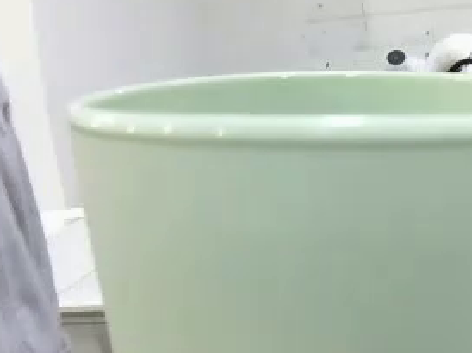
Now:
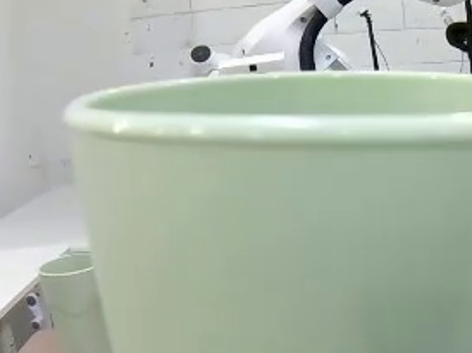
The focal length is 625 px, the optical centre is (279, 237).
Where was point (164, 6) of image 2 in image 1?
[338, 10]
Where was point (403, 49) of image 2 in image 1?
out of view
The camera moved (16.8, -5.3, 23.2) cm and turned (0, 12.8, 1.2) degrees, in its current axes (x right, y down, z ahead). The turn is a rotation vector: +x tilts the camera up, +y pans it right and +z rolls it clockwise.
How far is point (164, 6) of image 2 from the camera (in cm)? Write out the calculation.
In image 1: (338, 10)
Lens distortion: too large to triangulate
Estimated depth ≈ 322.4 cm
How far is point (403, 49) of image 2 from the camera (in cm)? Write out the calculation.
In image 1: out of view, so can't triangulate
Estimated depth ≈ 321.2 cm
